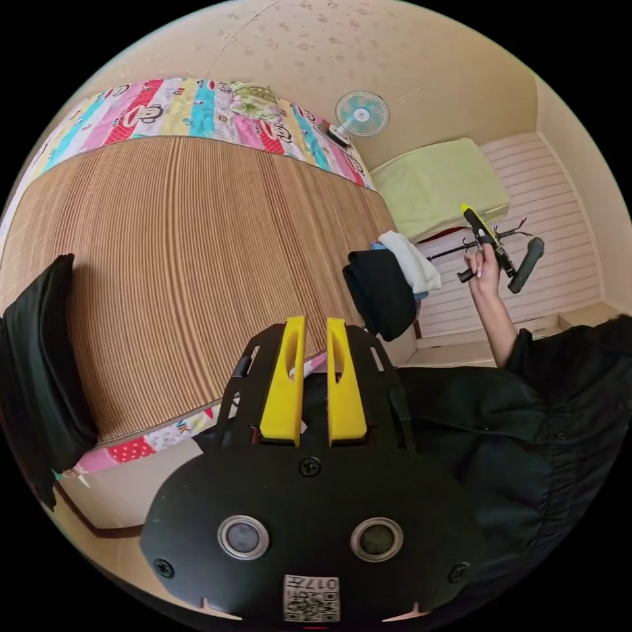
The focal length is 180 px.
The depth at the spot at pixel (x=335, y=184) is 739 millimeters.
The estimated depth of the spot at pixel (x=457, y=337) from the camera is 2124 millimeters.
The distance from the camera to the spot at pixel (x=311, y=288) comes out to 543 millimeters.
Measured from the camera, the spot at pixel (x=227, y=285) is 389 millimeters away.
